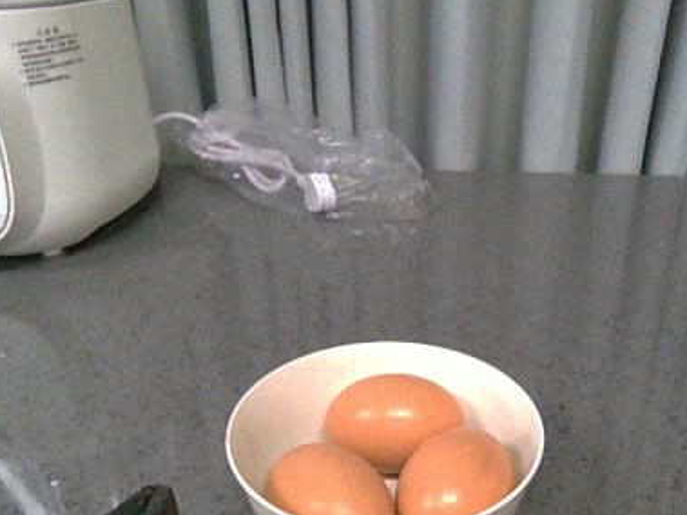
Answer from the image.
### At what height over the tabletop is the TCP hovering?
14.2 cm

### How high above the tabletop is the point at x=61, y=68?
13.2 cm

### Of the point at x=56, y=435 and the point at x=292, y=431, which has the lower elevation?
the point at x=56, y=435

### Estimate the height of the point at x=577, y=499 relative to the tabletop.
0.0 cm

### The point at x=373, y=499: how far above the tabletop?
3.8 cm

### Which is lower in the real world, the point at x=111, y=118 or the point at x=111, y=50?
the point at x=111, y=118

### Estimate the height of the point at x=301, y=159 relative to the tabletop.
3.3 cm

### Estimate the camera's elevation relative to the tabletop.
21.2 cm

